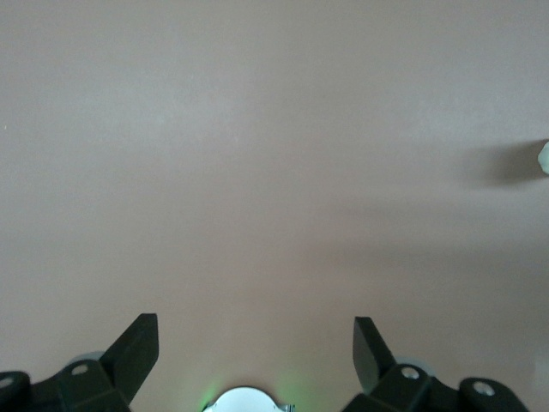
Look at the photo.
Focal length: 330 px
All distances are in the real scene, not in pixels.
How far apart, point to point, are the spot at pixel (277, 396) and the spot at pixel (162, 75)? Round it. roughly 0.70 m
How far apart, point to point, are the spot at pixel (304, 246) and the spot at pixel (454, 199)? Round it. roughly 0.31 m
How far apart, point to point, are the spot at pixel (482, 299) and the spot at pixel (317, 68)? Round it. roughly 0.57 m
the spot at pixel (482, 299) further than 0.9 m from cam no
quick q: the spot at pixel (62, 33) under 1.1 m from the cam? yes
I'd like the distance from the camera to the spot at pixel (454, 199). Round it. roughly 0.65 m
Please tell me the depth of the spot at pixel (277, 396) as seen from the camera. Round it. roughly 0.72 m
